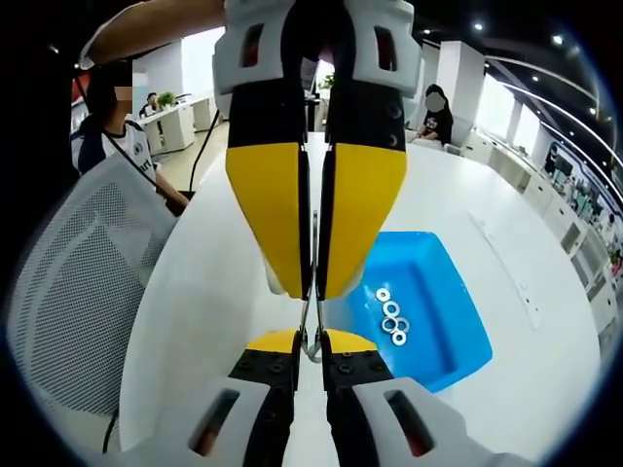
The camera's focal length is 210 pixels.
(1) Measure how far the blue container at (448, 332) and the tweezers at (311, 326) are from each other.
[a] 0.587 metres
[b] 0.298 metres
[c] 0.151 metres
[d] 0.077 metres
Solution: [c] 0.151 metres
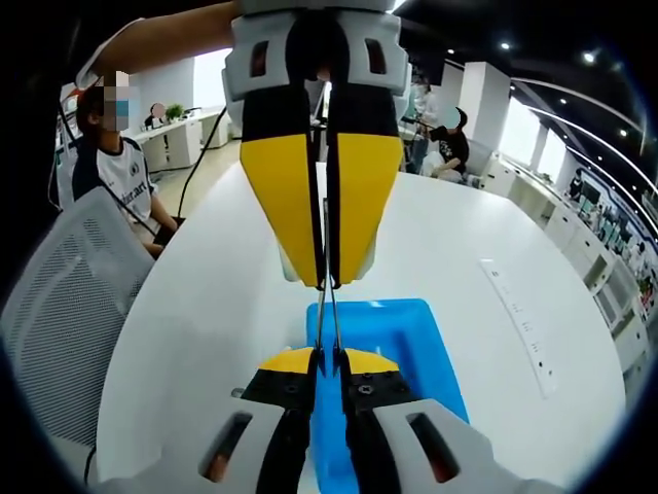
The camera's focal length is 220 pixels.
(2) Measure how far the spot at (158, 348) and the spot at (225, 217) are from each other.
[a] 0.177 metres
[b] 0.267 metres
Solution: [b] 0.267 metres
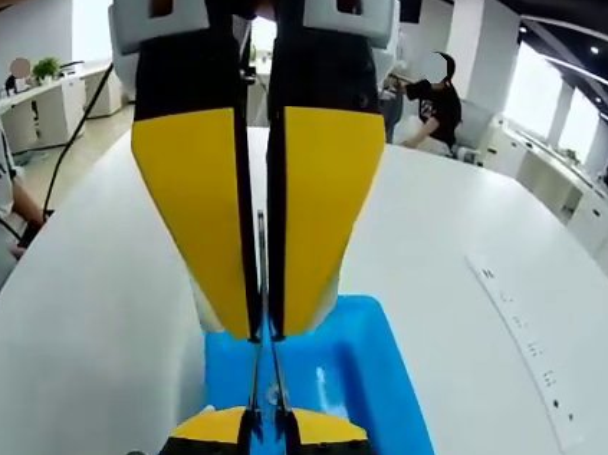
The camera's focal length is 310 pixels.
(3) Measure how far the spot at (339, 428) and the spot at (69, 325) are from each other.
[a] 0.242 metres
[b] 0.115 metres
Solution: [a] 0.242 metres
